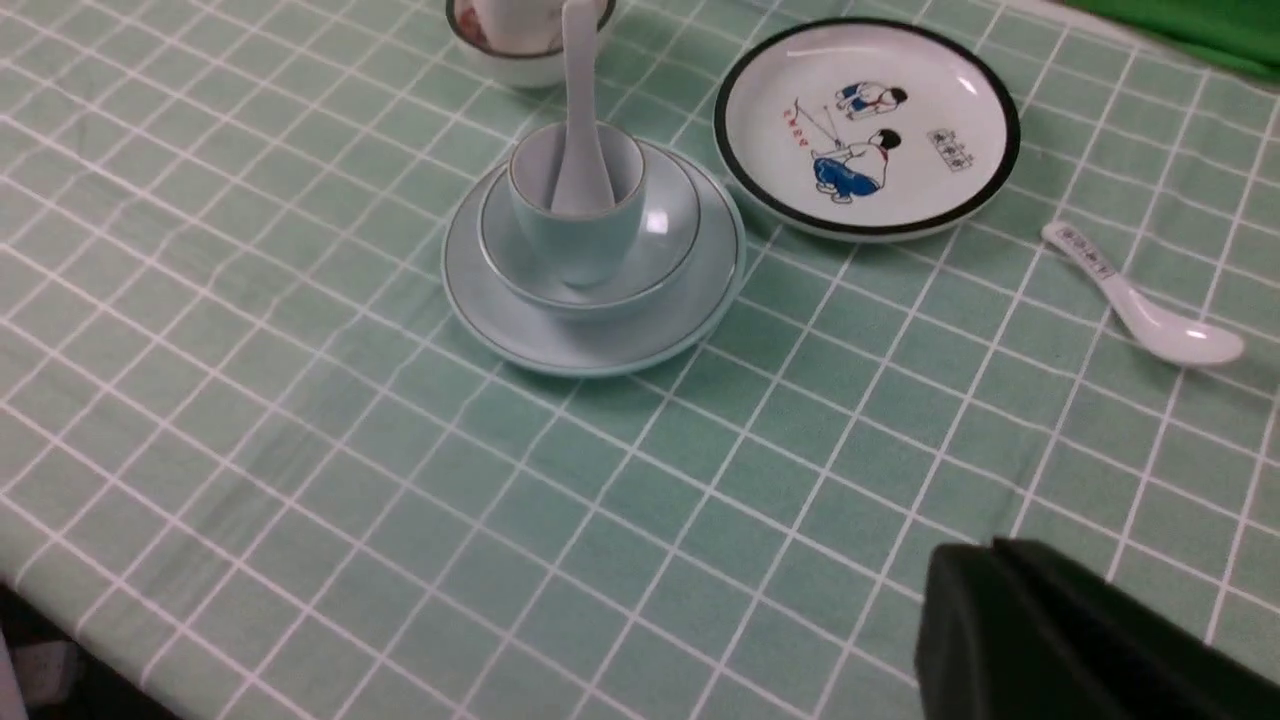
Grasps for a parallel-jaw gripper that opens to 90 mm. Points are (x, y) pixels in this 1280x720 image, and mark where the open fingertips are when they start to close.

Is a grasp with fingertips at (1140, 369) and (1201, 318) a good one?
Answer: Yes

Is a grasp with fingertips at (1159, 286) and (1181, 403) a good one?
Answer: No

